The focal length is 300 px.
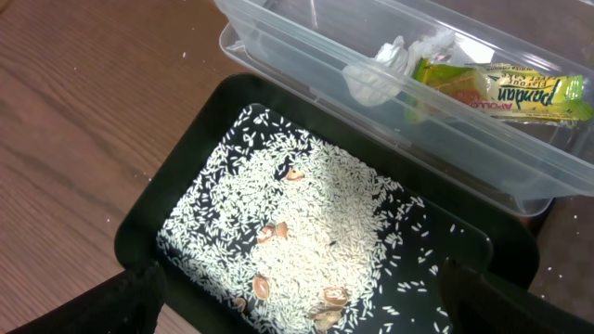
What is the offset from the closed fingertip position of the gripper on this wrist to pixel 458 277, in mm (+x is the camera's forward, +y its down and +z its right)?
(-17, -5, 43)

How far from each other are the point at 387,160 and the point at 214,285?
0.181 meters

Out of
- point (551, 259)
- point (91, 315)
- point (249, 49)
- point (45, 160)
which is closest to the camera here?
point (91, 315)

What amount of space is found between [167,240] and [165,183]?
0.184 feet

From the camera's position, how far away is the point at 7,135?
328mm

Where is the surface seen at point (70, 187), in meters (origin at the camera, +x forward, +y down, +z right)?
(0.302, 0.020, -0.232)

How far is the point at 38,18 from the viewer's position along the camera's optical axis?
36.4cm

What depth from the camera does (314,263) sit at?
0.249 metres

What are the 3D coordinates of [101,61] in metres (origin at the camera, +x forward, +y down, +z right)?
(0.334, -0.119, -0.221)

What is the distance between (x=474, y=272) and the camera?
7.7 cm

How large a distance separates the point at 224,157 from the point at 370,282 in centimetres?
16.9

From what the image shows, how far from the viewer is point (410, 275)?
0.239 meters

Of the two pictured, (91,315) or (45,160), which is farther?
(45,160)

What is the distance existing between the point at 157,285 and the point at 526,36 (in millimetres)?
348

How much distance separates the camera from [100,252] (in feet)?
0.923

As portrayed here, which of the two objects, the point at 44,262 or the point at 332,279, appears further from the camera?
the point at 44,262

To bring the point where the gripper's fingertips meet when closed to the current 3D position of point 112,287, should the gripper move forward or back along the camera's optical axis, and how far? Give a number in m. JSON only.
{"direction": "back", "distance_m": 0.022}

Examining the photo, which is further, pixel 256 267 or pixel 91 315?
pixel 256 267

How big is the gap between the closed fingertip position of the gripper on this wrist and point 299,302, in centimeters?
16.7

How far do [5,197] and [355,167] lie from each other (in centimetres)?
36.0

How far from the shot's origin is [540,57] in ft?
0.859

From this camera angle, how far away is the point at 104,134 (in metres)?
0.311

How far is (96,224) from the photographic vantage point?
0.289 meters

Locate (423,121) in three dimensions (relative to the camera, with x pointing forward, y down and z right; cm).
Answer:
(20.8, -3.2, 8.6)

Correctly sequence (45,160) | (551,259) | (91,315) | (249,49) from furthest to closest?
(45,160) > (249,49) > (551,259) > (91,315)

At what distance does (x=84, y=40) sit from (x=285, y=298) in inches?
14.22

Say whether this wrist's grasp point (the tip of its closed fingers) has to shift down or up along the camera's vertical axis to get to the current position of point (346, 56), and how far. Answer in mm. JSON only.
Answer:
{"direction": "up", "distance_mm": 106}
